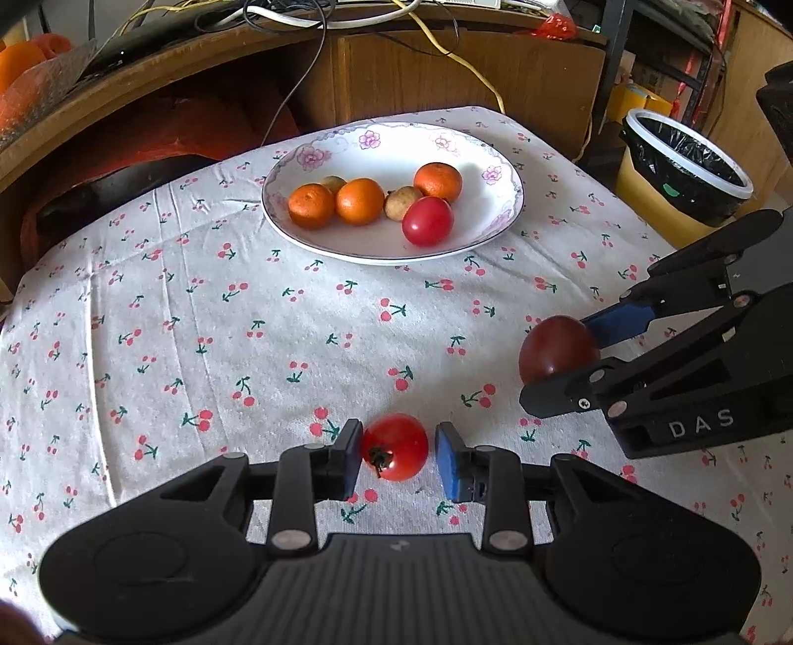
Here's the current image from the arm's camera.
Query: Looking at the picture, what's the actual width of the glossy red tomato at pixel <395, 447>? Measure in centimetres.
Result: 2.7cm.
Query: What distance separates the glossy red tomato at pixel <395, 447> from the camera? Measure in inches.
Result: 5.6in.
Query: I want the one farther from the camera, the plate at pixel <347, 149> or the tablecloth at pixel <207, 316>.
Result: The plate.
